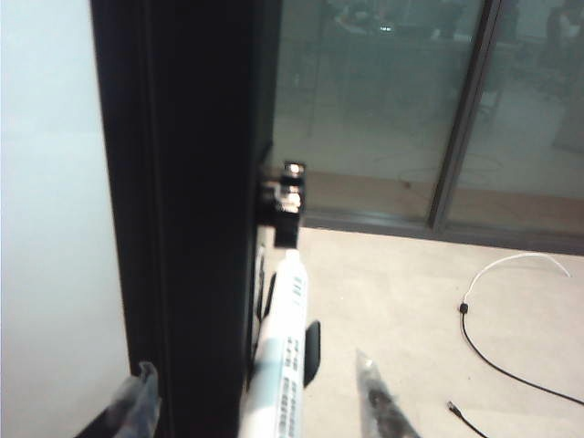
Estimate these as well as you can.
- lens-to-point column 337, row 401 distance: 1.10 m
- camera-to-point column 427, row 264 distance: 1.75 m
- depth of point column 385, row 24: 1.54 m
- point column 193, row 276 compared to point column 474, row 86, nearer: point column 193, row 276
